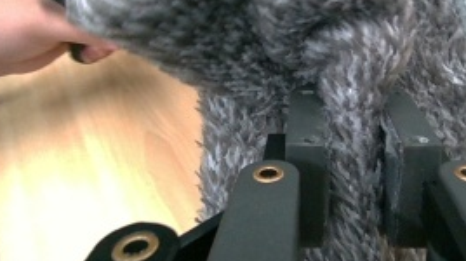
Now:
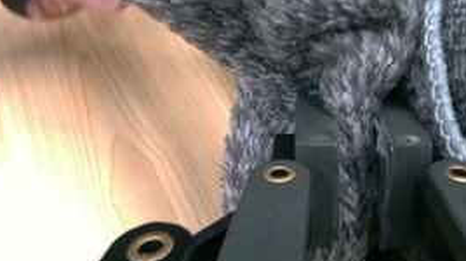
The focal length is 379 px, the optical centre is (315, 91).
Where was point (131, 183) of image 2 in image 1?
[158, 157]
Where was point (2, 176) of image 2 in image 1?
[86, 167]
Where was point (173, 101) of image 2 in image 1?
[179, 104]
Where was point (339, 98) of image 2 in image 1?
moved
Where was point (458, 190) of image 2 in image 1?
on the gripper
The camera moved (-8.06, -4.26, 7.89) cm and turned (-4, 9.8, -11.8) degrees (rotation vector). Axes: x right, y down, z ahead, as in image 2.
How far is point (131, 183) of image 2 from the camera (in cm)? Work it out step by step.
In image 1: (158, 157)
Lens distortion: small
Without the rotation = (158, 157) rotated by (4, -9.8, 11.8) degrees = (69, 92)
Parallax in y = 92 - 183 = -91 px
Pixels from centre = 92 - 91 = 1 px
Depth = (focal length * move down - pixels from centre * move ahead) / parallax = (379 * (-4.26) - 1 * 7.89) / (-91) = (-1614.54 - 7.89) / (-91) = -1622.43 / (-91) = 17.8 cm
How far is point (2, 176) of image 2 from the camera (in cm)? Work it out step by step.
In image 1: (86, 167)
Lens distortion: small
Without the rotation = (86, 167) rotated by (4, -9.8, 11.8) degrees = (-21, 87)
Parallax in y = 87 - 176 = -89 px
Pixels from centre = 87 - 91 = -4 px
Depth = (focal length * move down - pixels from centre * move ahead) / parallax = (379 * (-4.26) - (-4) * 7.89) / (-89) = (-1614.54 - (-31.56)) / (-89) = -1582.98 / (-89) = 17.8 cm
